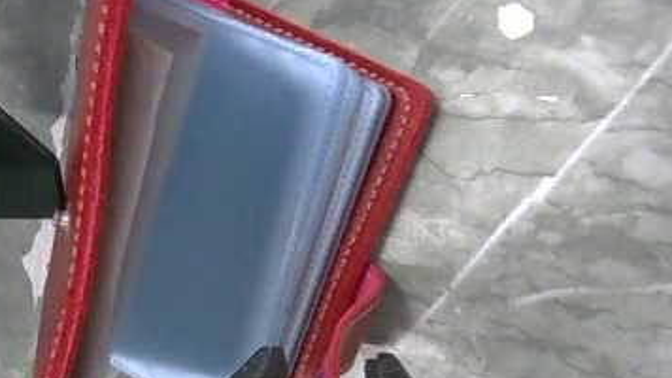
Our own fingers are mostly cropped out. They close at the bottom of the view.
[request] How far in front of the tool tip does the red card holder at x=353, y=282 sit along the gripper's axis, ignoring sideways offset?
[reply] 3 cm
